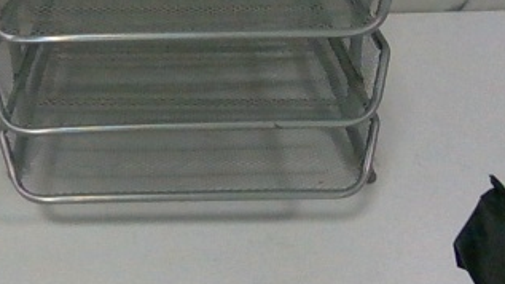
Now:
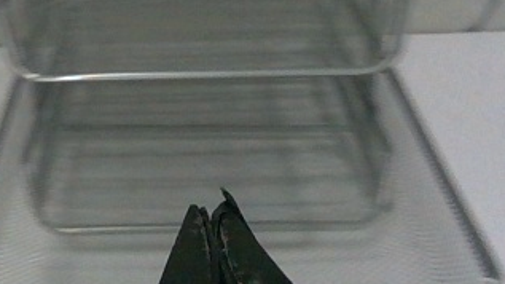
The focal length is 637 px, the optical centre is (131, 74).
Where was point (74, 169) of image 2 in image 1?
[54, 143]
